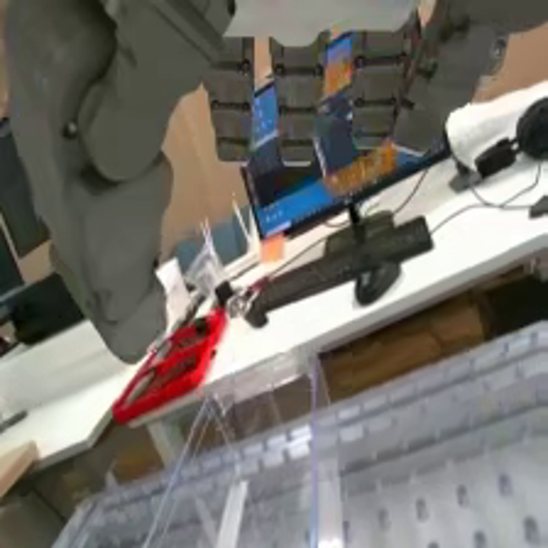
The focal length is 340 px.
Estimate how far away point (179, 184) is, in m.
2.726
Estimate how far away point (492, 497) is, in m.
0.198
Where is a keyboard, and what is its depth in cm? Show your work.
Pixel: (412, 238)
Edges: (252, 305), (428, 231)
Span in the image = √((428 - 252)² + (305 - 231)²) = 191 px
Actual span ≈ 42.4 cm
Depth = focal length × actual span / span in the image = 340 × 42.4 / 191 = 75.5 cm
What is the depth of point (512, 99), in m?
0.901
